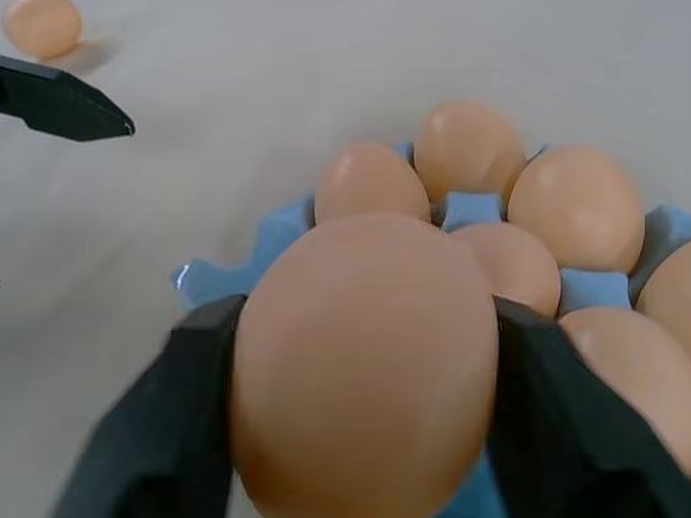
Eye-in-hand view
Between the surface at (555, 239) and the egg near (362, 370), what's the distance?
Around 11.4 cm.

If you stretched a string from the surface at (452, 315) straight to the surface at (484, 442), how long would it be?
Close to 2.1 cm.

what is distance of the surface at (291, 300) to the camera
Estimated at 7.5 cm.

Say whether the surface at (484, 442) is located less than 4 cm from the camera that shot this. True or false?
false

Let me know whether the egg near (362, 370) is farther from the camera than 3.8 cm. True or false?
true

For the surface at (555, 239) and the surface at (452, 315), how much farther from the camera is the first?
Around 8.7 cm, I think.

What's the difference between how far the surface at (617, 190) is and how far the surface at (236, 433) is from the camera?
Roughly 9.0 cm.

how far the surface at (236, 433) from the surface at (617, 190)
Around 14.3 cm, point to point.

